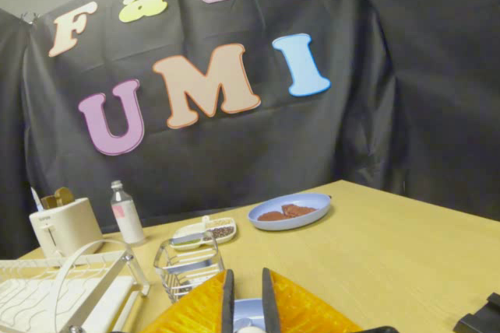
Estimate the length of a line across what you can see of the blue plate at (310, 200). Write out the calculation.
Physical size: about 20.3 cm
Opposite edges: (250, 220), (330, 202)
Apparent size = sqrt((330 - 250)^2 + (220 - 202)^2) = 82 px
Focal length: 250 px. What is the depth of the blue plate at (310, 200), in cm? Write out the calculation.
Depth = focal length * physical size / apparent size = 250 * 20.3 / 82 = 61.9 cm
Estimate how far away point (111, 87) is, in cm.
89.9
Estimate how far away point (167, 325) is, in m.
0.08
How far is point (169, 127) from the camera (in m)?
0.94
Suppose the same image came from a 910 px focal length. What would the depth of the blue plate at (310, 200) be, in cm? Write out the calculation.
Depth = focal length * physical size / apparent size = 910 * 20.3 / 82 = 225.3 cm
